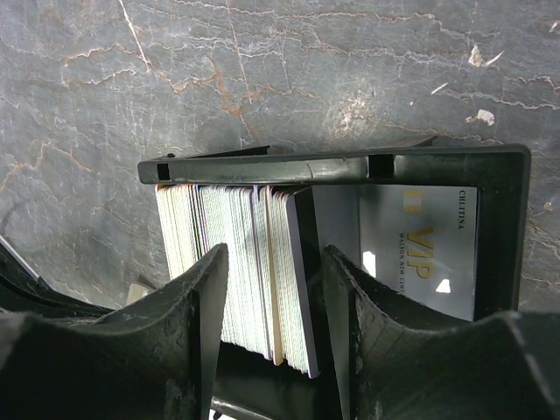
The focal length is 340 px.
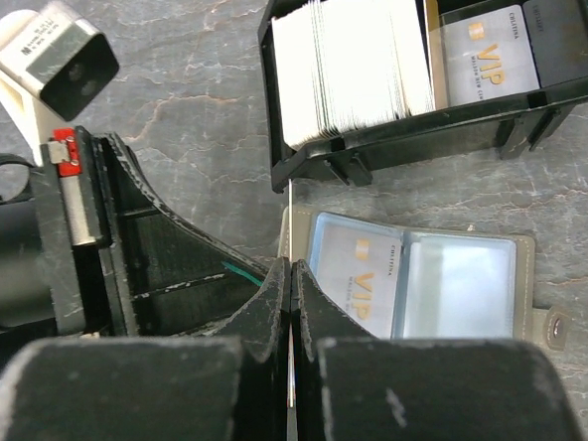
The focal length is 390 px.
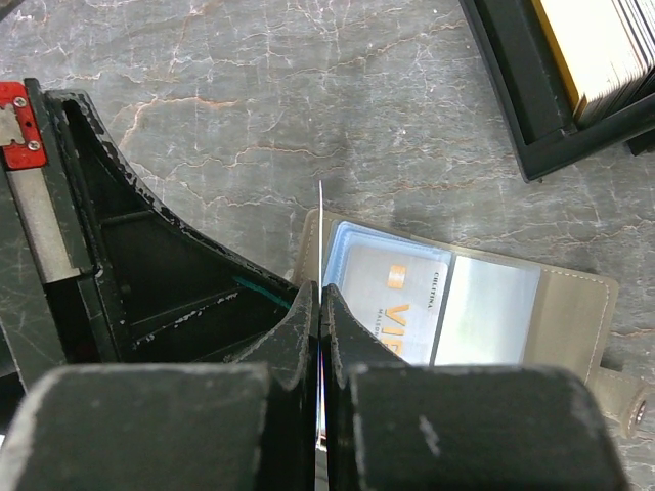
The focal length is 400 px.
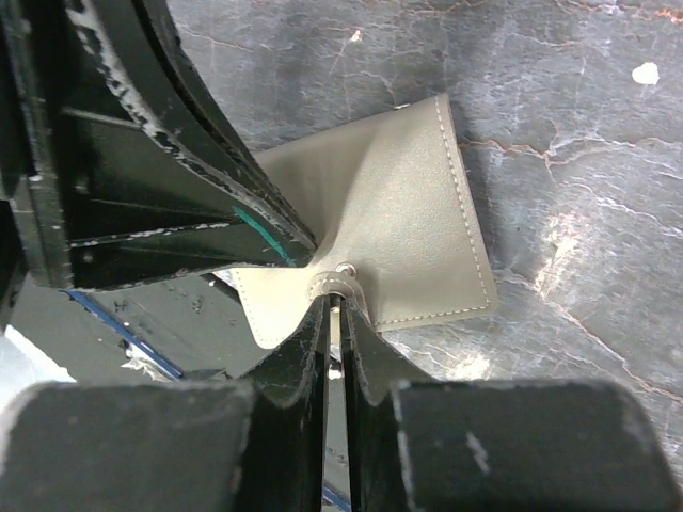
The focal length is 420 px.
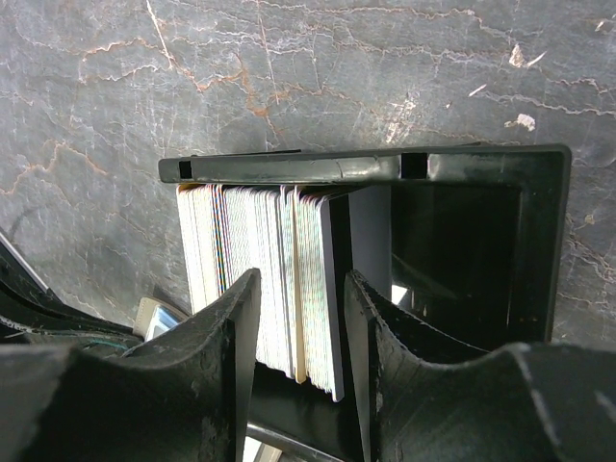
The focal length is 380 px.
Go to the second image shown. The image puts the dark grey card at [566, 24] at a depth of 23.1 centimetres.
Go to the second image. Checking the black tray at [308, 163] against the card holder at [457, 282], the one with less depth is the black tray.
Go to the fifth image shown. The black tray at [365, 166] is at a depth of 11.1 centimetres.
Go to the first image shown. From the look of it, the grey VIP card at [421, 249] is 16.9 centimetres from the camera.
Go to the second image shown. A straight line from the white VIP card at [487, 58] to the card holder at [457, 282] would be 14.3 centimetres long.
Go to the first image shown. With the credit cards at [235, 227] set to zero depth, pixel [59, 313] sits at 10.8 centimetres.
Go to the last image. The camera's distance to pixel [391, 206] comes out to 18.4 centimetres.
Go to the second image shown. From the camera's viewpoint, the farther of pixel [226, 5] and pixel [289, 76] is pixel [226, 5].
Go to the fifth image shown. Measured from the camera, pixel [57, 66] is 31.5 centimetres away.
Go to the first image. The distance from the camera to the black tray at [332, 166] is 10.7 centimetres.
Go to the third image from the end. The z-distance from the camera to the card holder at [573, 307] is 19.6 centimetres.
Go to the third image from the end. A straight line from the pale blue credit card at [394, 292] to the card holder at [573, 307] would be 8.8 centimetres long.
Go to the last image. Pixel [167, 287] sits 30.1 centimetres from the camera.
